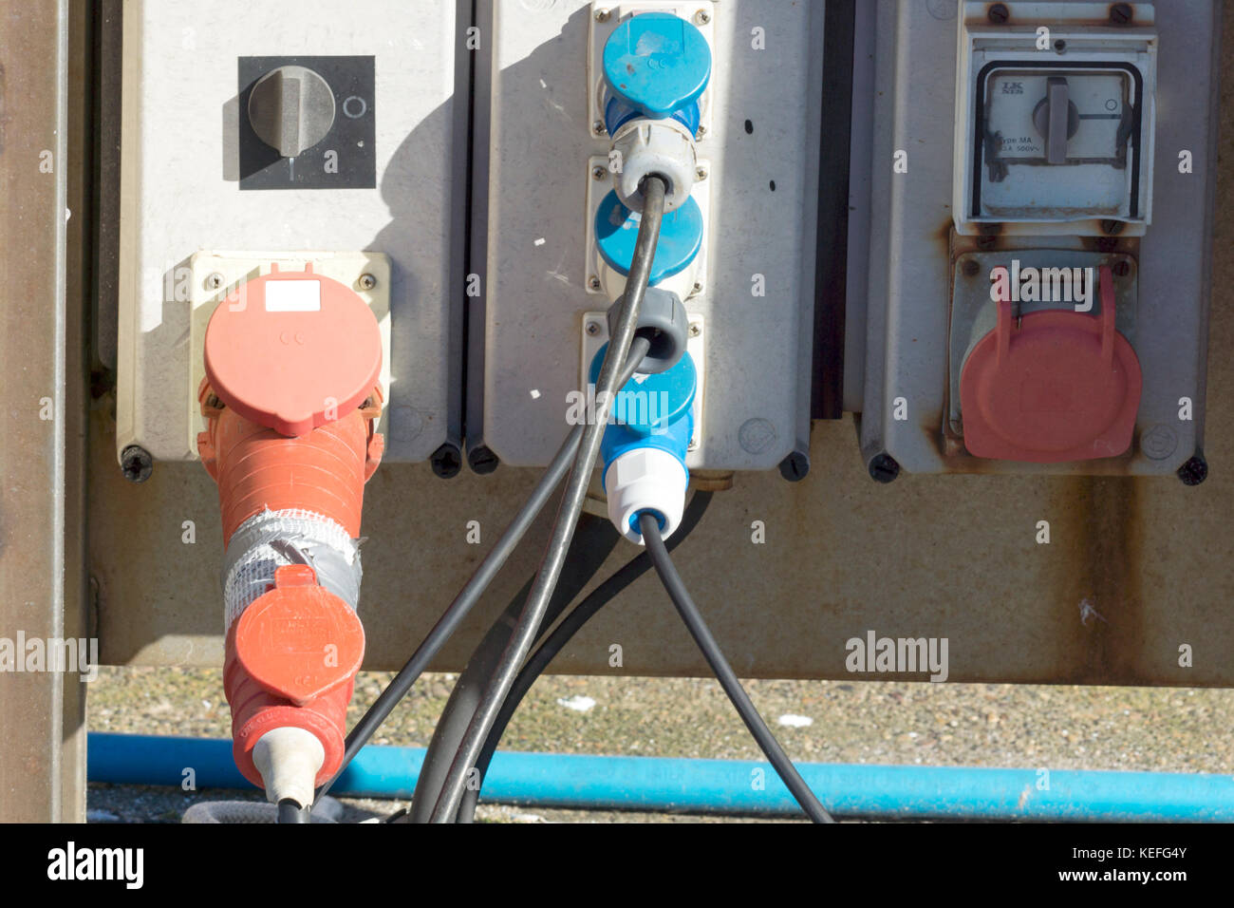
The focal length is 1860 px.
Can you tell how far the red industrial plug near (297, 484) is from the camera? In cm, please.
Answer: Depth: 97.1 cm.
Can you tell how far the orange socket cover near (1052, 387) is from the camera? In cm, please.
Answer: Depth: 105.3 cm.
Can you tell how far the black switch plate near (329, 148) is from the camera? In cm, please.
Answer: Depth: 107.8 cm.
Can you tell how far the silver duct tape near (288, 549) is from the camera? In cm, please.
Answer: Depth: 93.9 cm.
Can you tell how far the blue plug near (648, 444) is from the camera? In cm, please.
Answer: Depth: 102.1 cm.
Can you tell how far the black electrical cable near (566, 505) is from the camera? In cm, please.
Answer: Depth: 95.2 cm.
